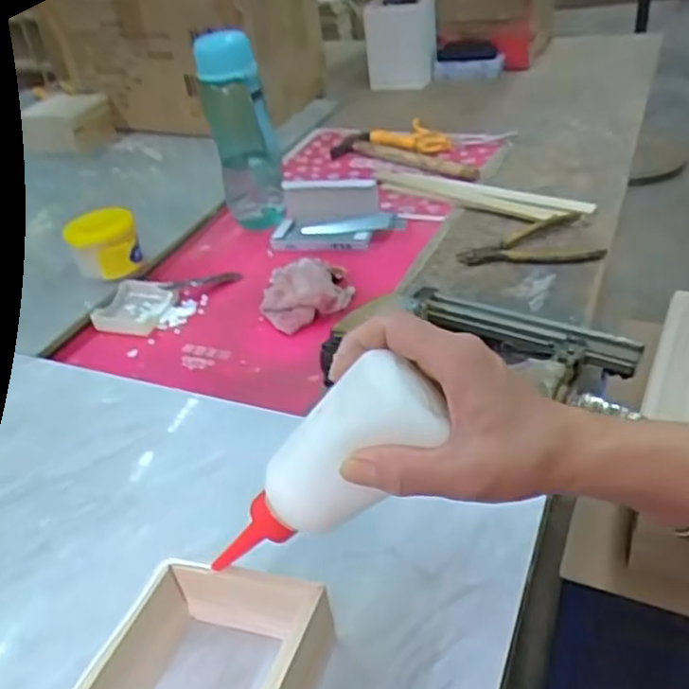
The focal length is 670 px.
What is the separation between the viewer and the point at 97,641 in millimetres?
419

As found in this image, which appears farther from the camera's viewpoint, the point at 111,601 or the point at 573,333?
the point at 573,333

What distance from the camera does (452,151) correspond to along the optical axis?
1.010 metres

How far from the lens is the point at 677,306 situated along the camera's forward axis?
0.811 metres

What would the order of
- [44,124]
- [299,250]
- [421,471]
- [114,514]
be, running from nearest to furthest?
[421,471]
[114,514]
[299,250]
[44,124]

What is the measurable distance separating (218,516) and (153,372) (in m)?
0.232

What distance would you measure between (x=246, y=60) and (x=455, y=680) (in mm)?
654

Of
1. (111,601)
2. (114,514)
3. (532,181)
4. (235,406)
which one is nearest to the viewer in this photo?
(111,601)

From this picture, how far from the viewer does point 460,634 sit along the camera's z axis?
0.400m

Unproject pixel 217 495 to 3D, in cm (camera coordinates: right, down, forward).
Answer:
(-9.6, 11.4, 50.9)

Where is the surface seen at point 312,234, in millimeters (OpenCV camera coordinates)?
(-39, -137, 837)

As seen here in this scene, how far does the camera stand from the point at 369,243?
82.6 centimetres

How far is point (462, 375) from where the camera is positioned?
1.086ft

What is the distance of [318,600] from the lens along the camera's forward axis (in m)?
0.364

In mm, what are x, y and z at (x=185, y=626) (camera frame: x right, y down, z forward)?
(-100, 177, 424)

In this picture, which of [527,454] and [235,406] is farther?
[235,406]

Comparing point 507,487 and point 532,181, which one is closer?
point 507,487

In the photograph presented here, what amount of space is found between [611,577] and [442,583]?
1.191 feet

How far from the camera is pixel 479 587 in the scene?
1.391ft

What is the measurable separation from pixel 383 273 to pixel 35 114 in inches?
30.16

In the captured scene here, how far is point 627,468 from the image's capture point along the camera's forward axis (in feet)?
1.071

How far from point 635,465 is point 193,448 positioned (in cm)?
34.8

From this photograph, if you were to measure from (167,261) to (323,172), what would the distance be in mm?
298
